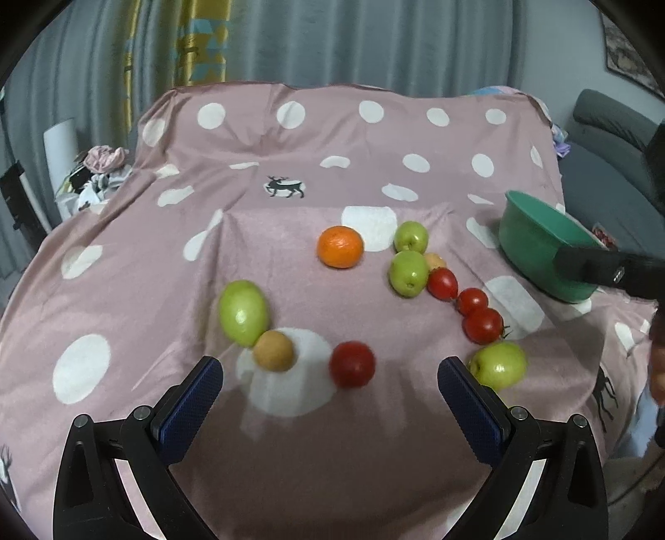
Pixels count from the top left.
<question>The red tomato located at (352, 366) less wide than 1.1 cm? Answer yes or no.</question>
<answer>No</answer>
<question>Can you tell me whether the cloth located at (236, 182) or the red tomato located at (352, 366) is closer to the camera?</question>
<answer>red tomato</answer>
